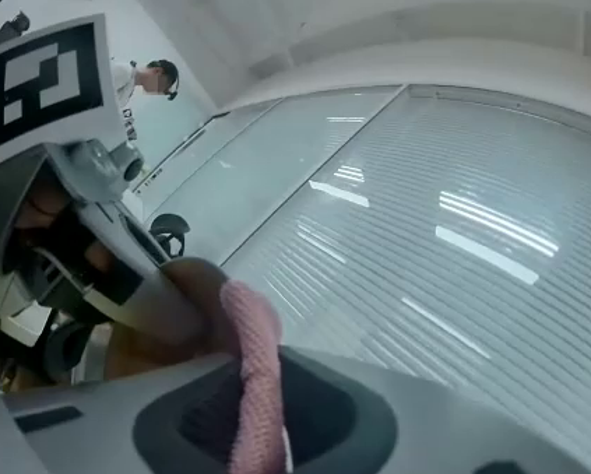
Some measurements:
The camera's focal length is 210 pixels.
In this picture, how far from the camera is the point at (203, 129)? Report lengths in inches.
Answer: roughly 104.0 in
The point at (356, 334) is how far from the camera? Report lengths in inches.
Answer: roughly 15.3 in
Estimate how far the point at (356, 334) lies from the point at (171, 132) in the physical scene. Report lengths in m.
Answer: roughly 3.523 m
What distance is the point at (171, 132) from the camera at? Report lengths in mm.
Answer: roughly 2682 mm
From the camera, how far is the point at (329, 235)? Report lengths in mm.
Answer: roughly 564 mm
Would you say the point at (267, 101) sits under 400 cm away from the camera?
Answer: yes
